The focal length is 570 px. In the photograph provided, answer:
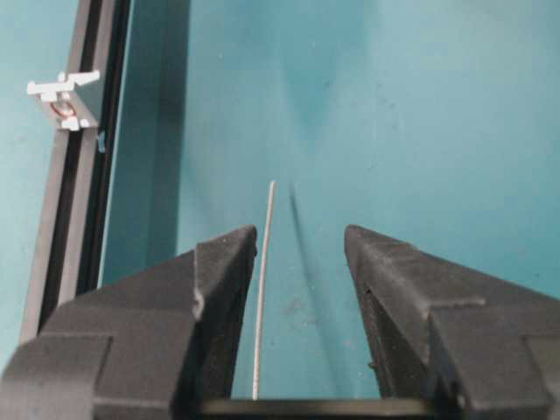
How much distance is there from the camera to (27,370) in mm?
80

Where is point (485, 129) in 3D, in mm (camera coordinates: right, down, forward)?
(100, -43, 274)

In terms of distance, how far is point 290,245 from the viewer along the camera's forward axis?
0.26 m

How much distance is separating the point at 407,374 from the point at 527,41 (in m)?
0.24

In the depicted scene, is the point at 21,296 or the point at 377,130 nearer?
the point at 21,296

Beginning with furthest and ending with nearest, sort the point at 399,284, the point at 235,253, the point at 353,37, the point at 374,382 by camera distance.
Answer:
1. the point at 353,37
2. the point at 374,382
3. the point at 235,253
4. the point at 399,284

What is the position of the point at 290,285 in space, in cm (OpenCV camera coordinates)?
(0.6, 3.0, 25.1)

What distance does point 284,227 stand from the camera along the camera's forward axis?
26.3 centimetres

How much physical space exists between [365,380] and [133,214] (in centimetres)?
13.0

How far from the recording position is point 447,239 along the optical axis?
0.829ft

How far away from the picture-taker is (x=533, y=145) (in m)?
0.27

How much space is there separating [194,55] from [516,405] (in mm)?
269

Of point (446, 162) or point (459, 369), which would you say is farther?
point (446, 162)

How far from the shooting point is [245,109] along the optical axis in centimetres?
29.1

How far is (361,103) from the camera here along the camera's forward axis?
28.7cm

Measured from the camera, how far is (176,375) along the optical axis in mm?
81

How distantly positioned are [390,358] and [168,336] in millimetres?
56

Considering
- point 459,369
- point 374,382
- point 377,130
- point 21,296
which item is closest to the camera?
point 459,369

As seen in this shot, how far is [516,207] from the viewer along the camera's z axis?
25.6 cm

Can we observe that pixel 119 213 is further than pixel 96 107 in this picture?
Yes

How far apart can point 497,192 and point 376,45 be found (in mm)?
102

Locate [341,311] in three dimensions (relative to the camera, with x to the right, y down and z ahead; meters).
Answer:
(0.028, 0.040, 0.244)

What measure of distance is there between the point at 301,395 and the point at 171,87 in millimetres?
170
